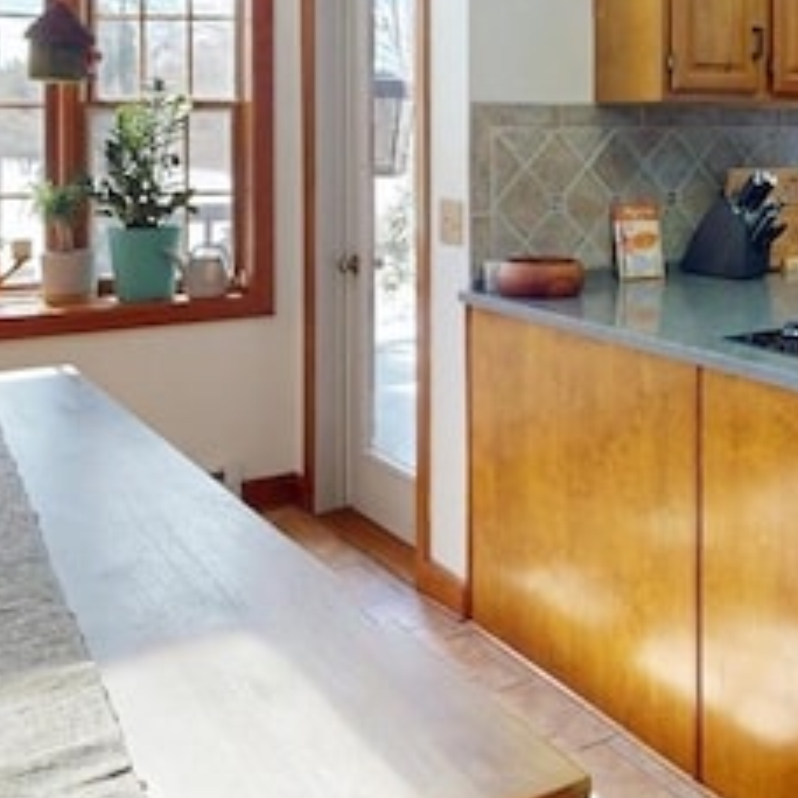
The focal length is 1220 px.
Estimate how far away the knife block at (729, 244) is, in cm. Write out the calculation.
Endpoints: (681, 259), (768, 259)
Physical span ≈ 25.8 cm
Apparent span = 768 − 681 = 87 px
Distance = focal length × physical span ÷ apparent span = 1220 × 25.8 ÷ 87 = 361.8 cm
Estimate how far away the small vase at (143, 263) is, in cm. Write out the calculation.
Endpoints: (143, 225), (143, 303)
Physical span ≈ 26.8 cm
Apparent span = 303 − 225 = 78 px
Distance = focal length × physical span ÷ apparent span = 1220 × 26.8 ÷ 78 = 419.2 cm
